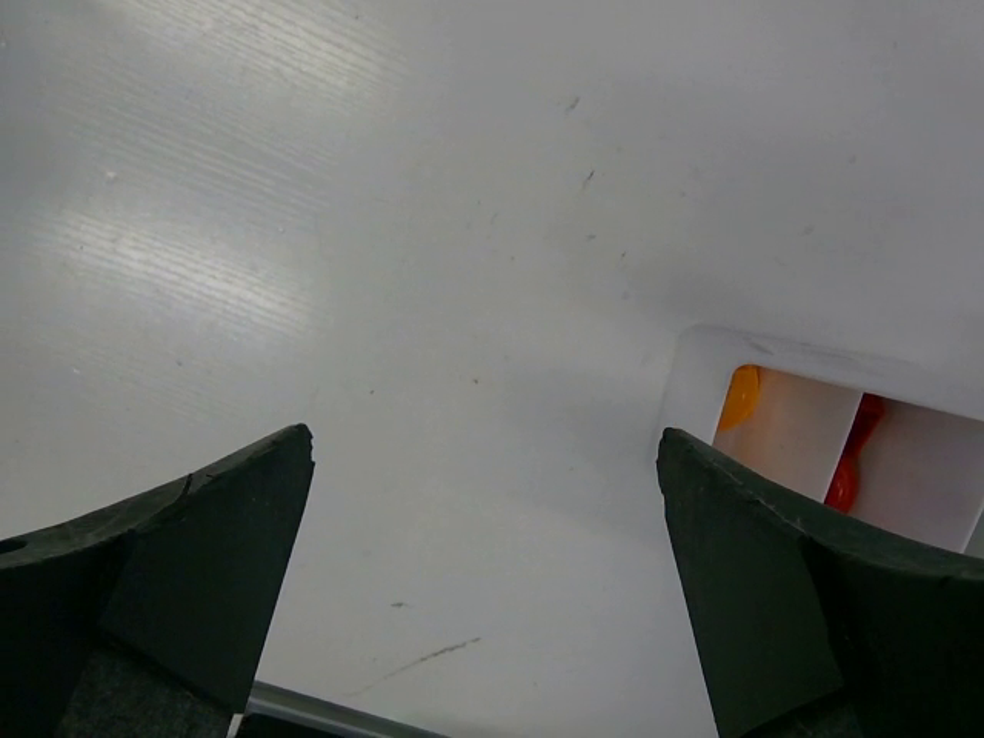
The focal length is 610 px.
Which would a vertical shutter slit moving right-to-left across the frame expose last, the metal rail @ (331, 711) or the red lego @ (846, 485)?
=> The metal rail.
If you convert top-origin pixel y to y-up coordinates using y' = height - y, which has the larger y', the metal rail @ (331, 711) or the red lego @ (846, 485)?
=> The red lego.
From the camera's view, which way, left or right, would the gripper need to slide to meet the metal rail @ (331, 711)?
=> Left.
